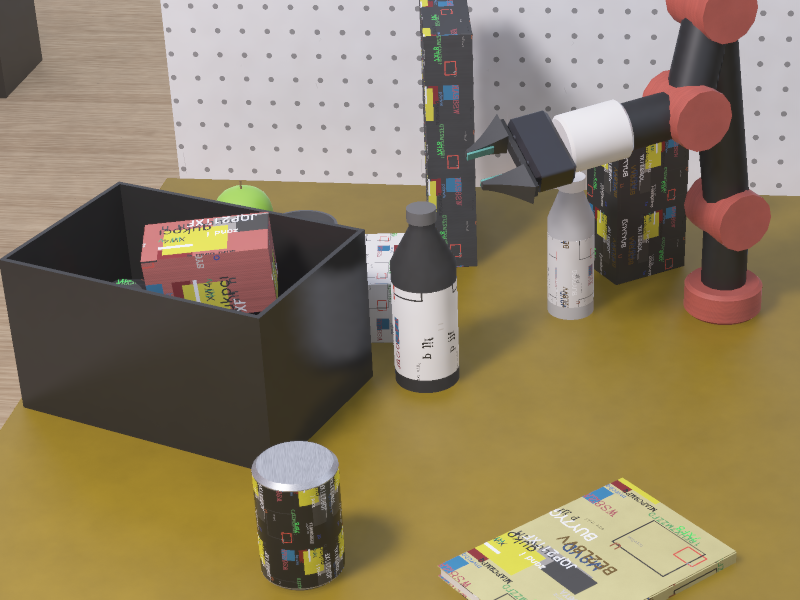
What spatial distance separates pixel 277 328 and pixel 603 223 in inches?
19.65

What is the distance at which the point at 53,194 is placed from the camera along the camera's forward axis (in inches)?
163.72

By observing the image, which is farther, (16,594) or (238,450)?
(238,450)

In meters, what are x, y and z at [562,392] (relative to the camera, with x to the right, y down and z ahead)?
(0.165, 0.094, 1.762)

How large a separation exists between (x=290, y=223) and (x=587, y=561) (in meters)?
0.487

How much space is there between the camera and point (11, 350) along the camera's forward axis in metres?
3.494

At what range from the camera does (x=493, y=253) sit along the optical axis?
6.706 ft

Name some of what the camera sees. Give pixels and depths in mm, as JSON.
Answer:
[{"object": "box", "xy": [449, 122], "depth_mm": 1930}]

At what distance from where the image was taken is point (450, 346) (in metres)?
1.758

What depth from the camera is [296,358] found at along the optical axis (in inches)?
64.94

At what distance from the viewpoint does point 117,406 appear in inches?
67.41

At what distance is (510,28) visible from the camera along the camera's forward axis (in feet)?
7.213

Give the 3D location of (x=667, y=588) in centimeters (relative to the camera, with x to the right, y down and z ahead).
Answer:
(22.5, 24.3, 145.8)

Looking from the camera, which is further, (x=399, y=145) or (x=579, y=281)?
(x=399, y=145)

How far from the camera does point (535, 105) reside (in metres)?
2.243

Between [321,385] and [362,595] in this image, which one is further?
[321,385]

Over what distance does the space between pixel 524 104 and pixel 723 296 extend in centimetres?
49.8

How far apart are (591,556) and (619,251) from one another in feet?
1.729
